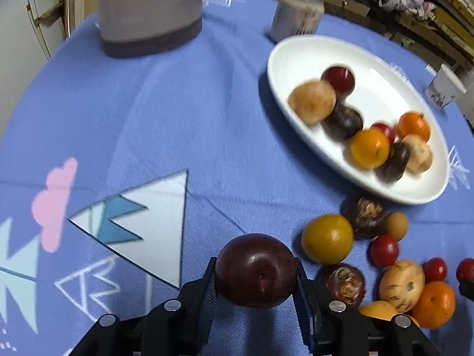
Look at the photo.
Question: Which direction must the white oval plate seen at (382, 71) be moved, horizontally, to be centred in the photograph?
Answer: left

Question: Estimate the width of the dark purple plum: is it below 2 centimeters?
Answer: nope

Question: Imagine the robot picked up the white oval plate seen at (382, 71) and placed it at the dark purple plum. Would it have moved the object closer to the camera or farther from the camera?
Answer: closer

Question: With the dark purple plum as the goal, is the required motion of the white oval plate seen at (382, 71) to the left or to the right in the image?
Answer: left

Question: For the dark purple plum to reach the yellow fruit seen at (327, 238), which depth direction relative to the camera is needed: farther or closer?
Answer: farther

